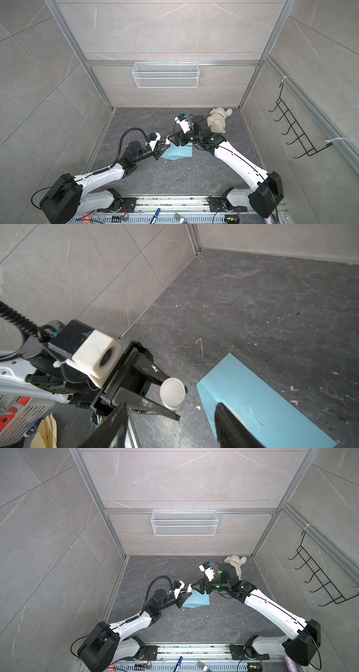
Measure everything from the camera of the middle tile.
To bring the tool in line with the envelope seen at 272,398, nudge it right.
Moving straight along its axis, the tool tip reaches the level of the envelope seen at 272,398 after 12 cm.
